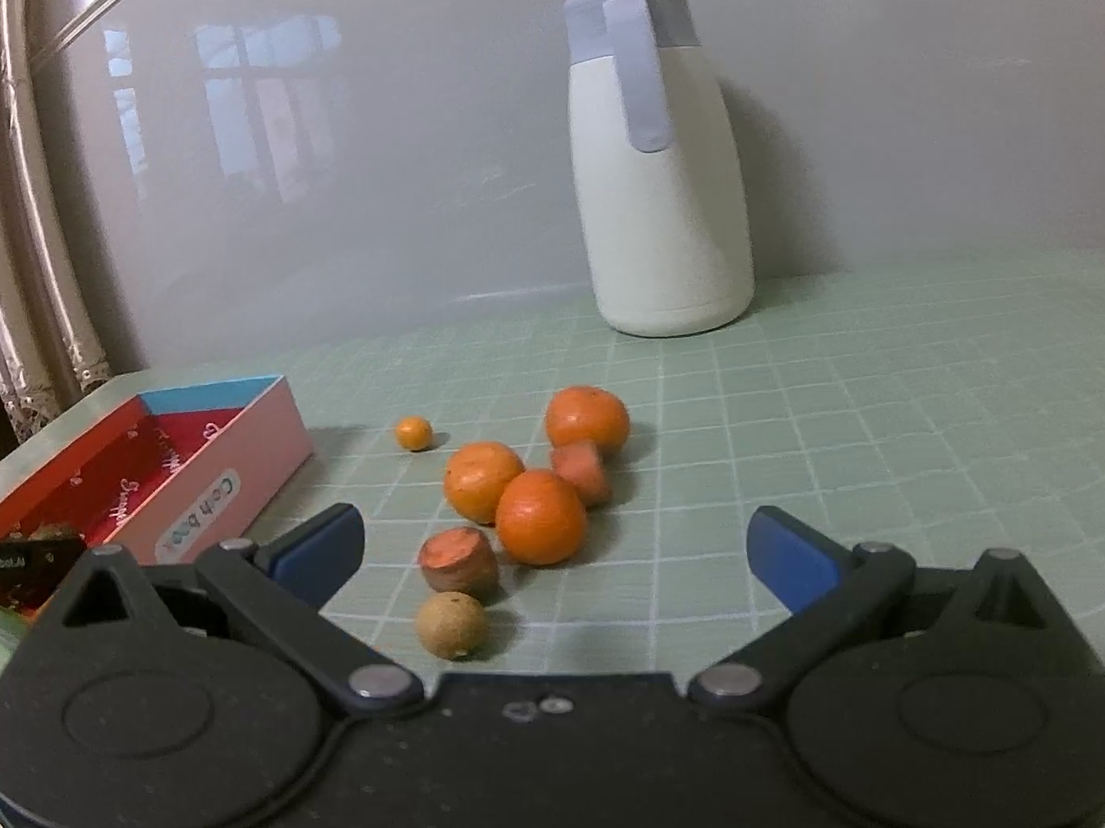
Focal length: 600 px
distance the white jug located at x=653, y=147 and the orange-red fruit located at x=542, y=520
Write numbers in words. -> Two hundred thirty-two millimetres.
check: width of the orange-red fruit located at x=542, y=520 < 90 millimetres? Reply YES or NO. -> YES.
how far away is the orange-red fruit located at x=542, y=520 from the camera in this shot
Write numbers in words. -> Two hundred twenty-nine millimetres.
